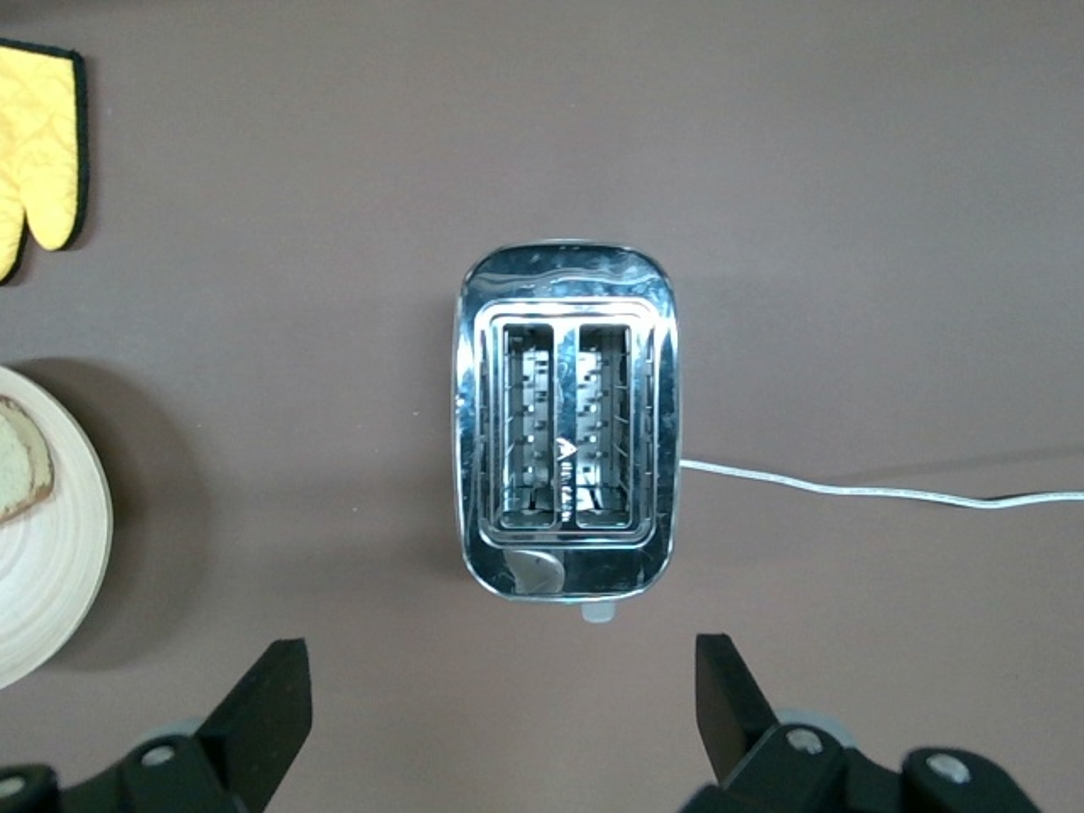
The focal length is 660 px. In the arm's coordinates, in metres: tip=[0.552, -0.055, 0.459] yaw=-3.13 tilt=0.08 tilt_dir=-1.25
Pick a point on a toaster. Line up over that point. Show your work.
Toaster: pixel (566, 425)
Spot straight below the gripper: (538, 473)
Offset right in the picture ~ 0.020 m
Offset up in the picture ~ 0.037 m
Picture right, in the arm's axes = (cos(yaw), sin(yaw)) = (cos(-3.13), sin(-3.13)) = (-1.000, -0.012)
Picture up, in the arm's axes = (-sin(yaw), cos(yaw)) = (0.012, -1.000)
Move = offset right * picture right + offset up * picture up = 0.020 * (-1.000, -0.012) + 0.037 * (0.012, -1.000) = (-0.020, -0.037) m
Target = tip + move = (0.552, -0.055) + (-0.020, -0.037) = (0.532, -0.092) m
Distance to move = sqrt((-0.020)**2 + (-0.037)**2) = 0.042 m
Lined up to begin with (within 0.02 m)? 0.042 >= 0.02, so no
